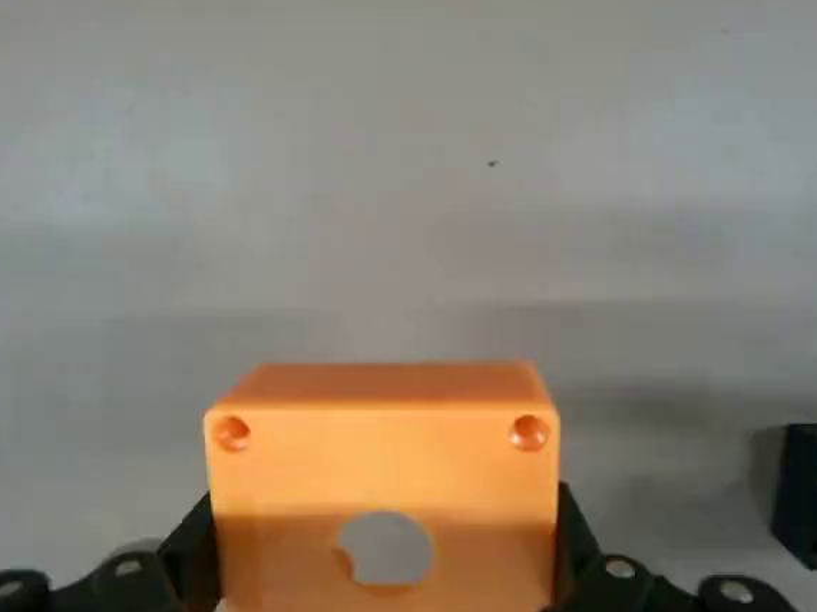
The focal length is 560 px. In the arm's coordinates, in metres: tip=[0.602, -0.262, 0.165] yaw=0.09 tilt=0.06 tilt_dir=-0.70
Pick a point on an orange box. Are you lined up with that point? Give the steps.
Orange box: pixel (449, 445)
Going straight down, the gripper lands at: (403, 352)
Offset right in the image ~ 0.013 m
Offset up in the image ~ 0.030 m, ignoring height (the point only appears below the landing spot because of the viewpoint)
Image right, in the arm's axes = (cos(yaw), sin(yaw)) = (cos(0.09), sin(0.09)) = (0.996, 0.090)
Image up, in the arm's axes = (-sin(yaw), cos(yaw)) = (-0.090, 0.996)
Move = offset right * image right + offset up * image up = 0.013 * (0.996, 0.090) + 0.030 * (-0.090, 0.996) = (0.010, 0.031) m
Target = tip + move = (0.602, -0.262) + (0.010, 0.031) = (0.612, -0.231) m
Length of the move = sqrt(0.010**2 + 0.031**2) = 0.033 m
Lined up (within 0.02 m)? 0.033 >= 0.02, so no
